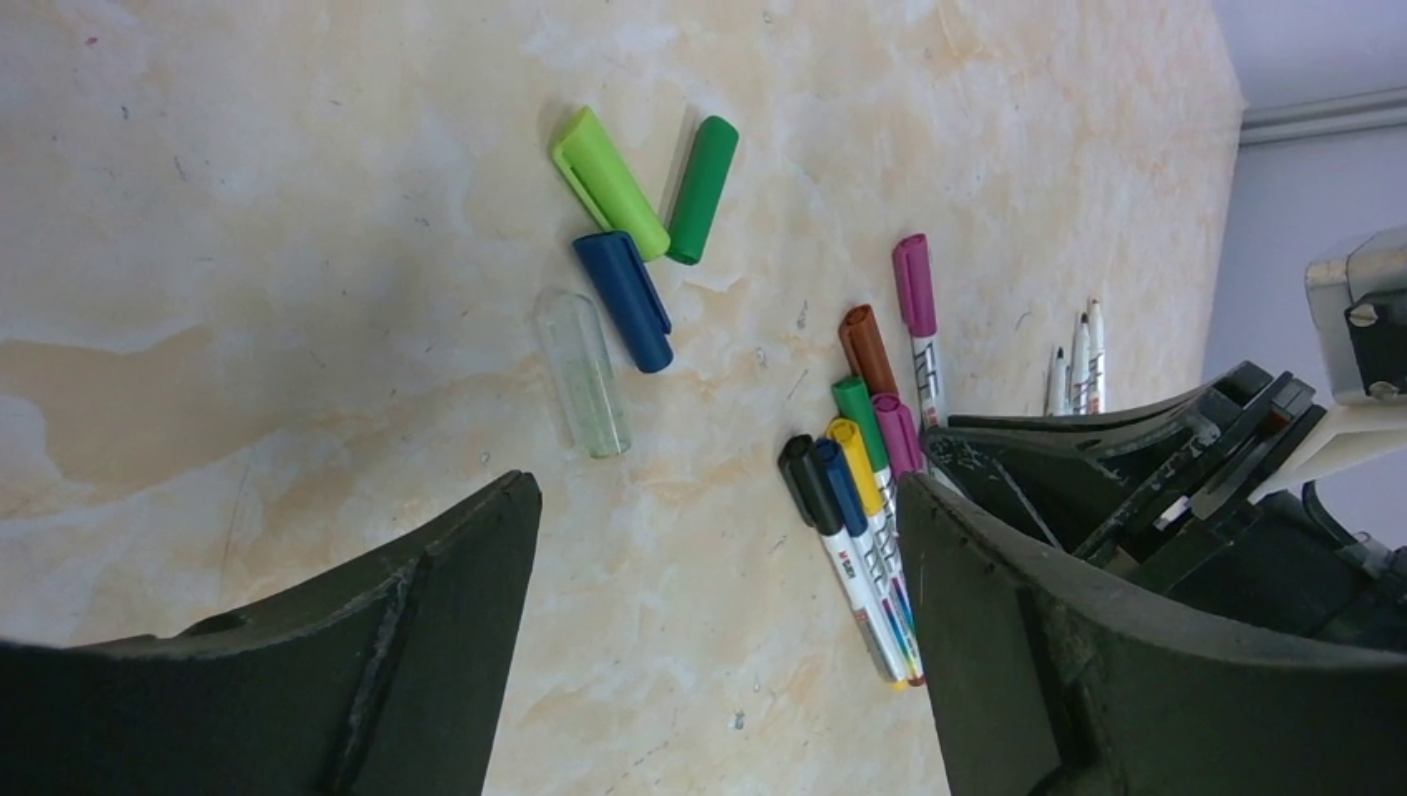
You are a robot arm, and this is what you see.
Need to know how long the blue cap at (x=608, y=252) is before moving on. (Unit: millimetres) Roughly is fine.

40 mm

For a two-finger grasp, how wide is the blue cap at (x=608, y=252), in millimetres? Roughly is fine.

15 mm

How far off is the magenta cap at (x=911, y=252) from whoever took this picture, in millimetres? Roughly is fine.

290 mm

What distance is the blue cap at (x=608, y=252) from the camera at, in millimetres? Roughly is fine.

183 mm

